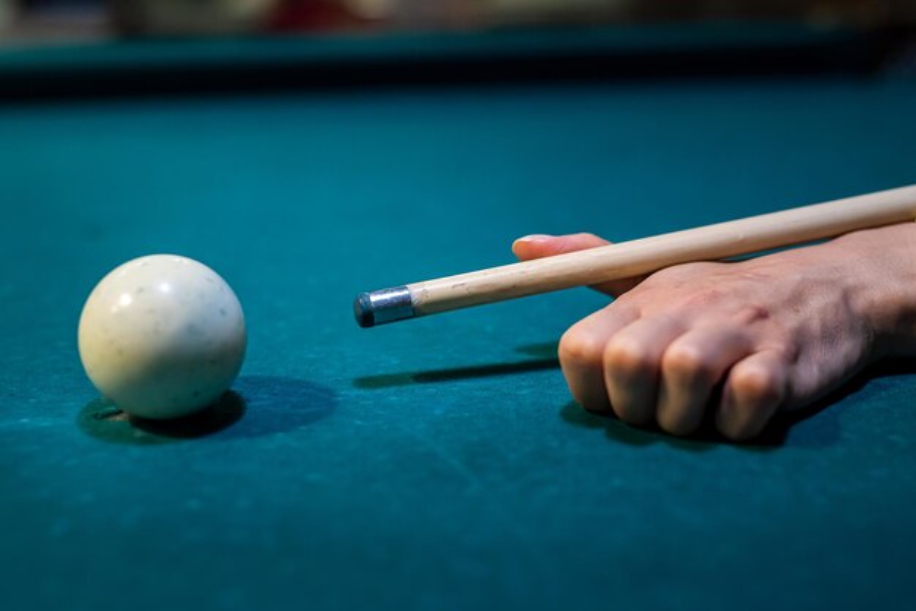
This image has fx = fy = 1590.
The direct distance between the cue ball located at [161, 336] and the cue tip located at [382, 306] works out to 8.7 centimetres.
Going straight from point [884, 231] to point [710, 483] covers 16.3 centimetres.
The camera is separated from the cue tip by 57.9 centimetres.
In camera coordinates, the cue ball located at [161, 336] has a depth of 53.0 centimetres.
